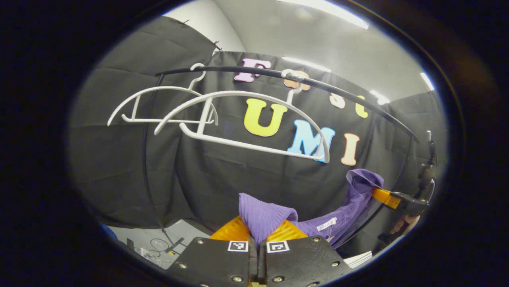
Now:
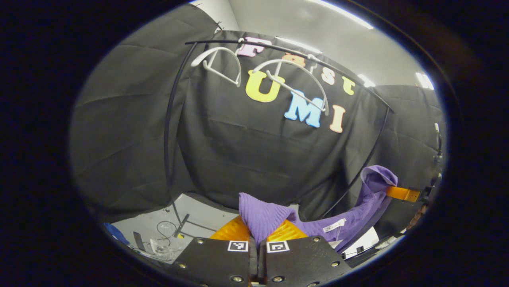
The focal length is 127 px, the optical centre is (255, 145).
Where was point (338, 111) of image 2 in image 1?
[350, 140]
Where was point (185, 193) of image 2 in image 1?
[184, 219]
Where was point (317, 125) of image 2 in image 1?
[326, 160]
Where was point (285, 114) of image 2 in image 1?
[288, 149]
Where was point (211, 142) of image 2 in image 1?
[208, 178]
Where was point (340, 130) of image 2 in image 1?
[353, 162]
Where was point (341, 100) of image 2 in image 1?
[354, 126]
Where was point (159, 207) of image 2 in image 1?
[156, 226]
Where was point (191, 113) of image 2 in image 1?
[188, 147]
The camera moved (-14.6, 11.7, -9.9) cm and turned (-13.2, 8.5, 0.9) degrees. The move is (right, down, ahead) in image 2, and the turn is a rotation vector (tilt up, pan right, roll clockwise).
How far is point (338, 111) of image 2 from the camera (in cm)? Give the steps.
In image 1: (350, 140)
Lens distortion: too large to triangulate
Estimated depth ~ 105.3 cm
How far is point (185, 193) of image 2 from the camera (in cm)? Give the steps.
In image 1: (184, 219)
Lens distortion: too large to triangulate
Estimated depth ~ 101.5 cm
